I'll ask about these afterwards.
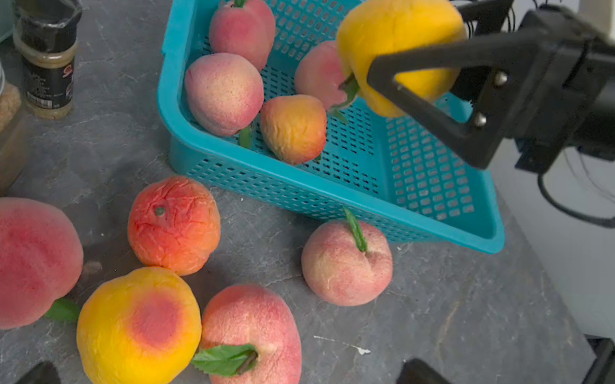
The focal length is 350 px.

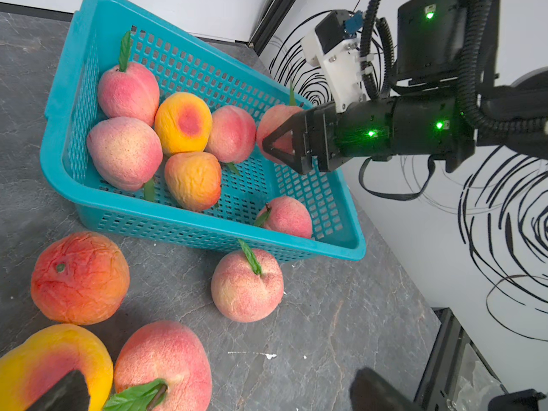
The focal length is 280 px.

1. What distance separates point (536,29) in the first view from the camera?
approx. 19.2 centimeters
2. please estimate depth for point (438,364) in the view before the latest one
approx. 43.4 centimeters
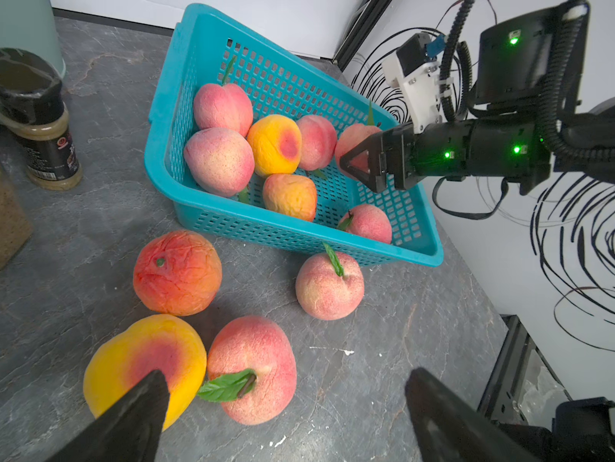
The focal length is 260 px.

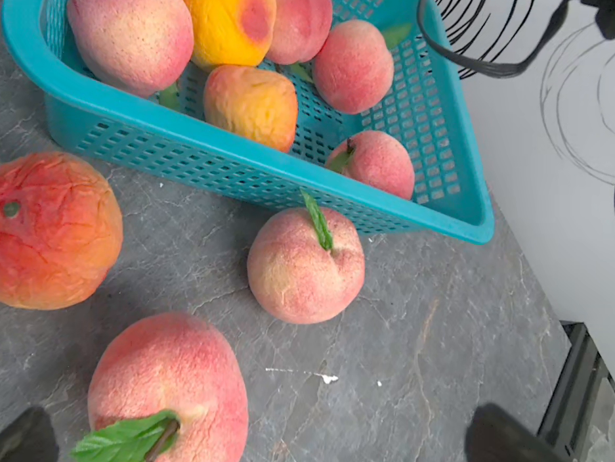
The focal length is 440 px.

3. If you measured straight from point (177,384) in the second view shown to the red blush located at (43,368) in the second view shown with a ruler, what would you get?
approx. 8.9 centimeters
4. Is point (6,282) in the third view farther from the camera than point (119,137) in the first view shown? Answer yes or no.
no
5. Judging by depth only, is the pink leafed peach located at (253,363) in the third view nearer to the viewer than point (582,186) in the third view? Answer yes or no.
yes
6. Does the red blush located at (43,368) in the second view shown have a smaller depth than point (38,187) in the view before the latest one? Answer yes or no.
yes
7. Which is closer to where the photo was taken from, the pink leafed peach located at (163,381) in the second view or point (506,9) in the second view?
the pink leafed peach located at (163,381) in the second view
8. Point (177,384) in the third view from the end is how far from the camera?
approx. 19.5 centimeters
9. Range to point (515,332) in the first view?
approx. 54.1 centimeters
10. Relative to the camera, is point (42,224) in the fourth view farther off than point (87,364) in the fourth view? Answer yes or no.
no
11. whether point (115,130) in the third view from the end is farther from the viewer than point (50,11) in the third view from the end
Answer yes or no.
no
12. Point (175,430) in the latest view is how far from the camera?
approx. 20.0 centimeters
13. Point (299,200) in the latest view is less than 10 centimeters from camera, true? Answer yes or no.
no
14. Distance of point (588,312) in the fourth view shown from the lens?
approx. 68.3 centimeters
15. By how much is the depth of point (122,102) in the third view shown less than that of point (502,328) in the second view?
33.7 centimeters
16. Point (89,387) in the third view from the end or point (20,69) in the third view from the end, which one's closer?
point (89,387) in the third view from the end
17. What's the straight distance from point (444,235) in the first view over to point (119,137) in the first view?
approx. 29.7 centimeters
